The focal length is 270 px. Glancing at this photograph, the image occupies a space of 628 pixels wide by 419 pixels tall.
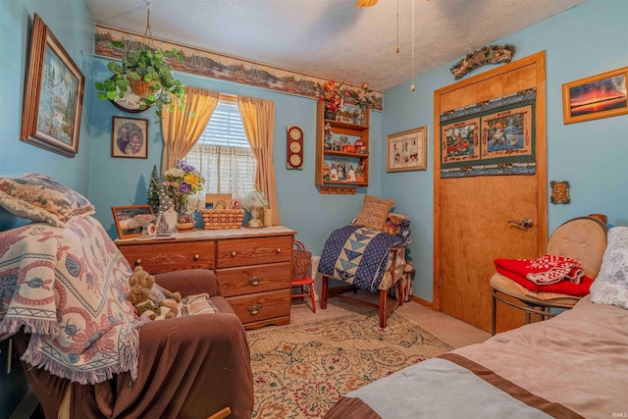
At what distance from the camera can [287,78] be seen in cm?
317

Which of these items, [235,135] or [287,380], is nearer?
[287,380]

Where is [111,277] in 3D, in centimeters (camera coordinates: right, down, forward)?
(-97, 32, 132)

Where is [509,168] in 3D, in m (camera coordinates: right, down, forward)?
(1.72, -0.36, 2.42)

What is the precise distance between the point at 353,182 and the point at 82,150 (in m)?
2.70

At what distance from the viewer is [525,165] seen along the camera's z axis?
232 cm

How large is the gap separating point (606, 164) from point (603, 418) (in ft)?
6.51

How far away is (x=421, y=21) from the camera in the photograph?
2.22 metres

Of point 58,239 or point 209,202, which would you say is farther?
point 209,202

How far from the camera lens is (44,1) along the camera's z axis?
55.6 inches

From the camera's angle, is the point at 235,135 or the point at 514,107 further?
the point at 235,135

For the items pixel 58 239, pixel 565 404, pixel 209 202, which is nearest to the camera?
pixel 565 404

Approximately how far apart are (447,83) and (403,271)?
6.82ft

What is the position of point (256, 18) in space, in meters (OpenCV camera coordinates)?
(-0.46, -1.54, 2.21)

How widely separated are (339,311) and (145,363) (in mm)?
2173

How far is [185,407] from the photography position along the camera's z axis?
110cm

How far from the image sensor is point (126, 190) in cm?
255

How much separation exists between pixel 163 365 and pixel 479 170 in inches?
113

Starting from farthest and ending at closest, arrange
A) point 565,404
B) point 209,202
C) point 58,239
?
point 209,202 > point 58,239 > point 565,404

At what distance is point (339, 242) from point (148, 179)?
1.98 metres

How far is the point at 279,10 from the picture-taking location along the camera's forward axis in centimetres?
210

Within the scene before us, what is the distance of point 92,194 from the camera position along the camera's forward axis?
2.43 meters

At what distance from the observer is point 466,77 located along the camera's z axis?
2.76 metres
